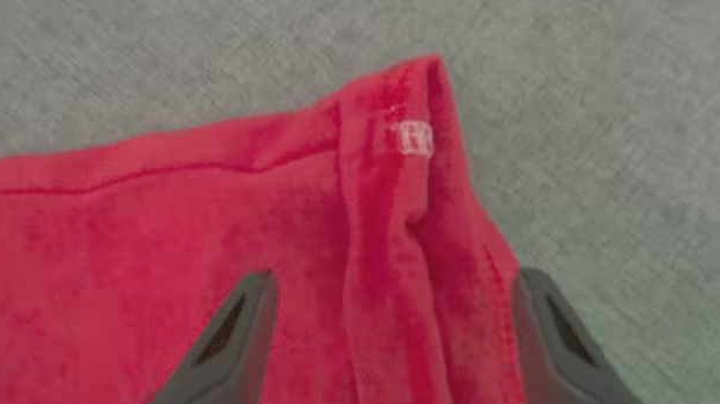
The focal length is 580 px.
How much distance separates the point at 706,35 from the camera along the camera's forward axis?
14.5 centimetres

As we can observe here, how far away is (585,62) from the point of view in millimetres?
145

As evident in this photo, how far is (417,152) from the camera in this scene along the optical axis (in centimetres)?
13.4

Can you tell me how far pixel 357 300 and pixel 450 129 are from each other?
47 millimetres

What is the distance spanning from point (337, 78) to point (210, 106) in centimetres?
3.3

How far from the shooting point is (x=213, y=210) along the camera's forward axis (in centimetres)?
14.0

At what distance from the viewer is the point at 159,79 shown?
14.9 cm

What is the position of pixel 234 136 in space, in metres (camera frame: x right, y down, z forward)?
(-0.031, -0.016, 0.143)

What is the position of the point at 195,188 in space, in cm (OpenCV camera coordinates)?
(-4.0, -0.3, 14.1)

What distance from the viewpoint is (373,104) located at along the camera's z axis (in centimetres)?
13.8

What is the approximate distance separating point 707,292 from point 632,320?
19 mm

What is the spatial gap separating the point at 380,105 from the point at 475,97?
0.083 ft

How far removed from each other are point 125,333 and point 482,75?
0.107 m

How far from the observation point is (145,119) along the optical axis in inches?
5.83

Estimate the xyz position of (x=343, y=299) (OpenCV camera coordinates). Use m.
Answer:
(-0.004, 0.023, 0.137)

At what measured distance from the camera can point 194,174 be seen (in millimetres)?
142

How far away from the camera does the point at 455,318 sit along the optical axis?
0.439 feet

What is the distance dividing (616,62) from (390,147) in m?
0.063
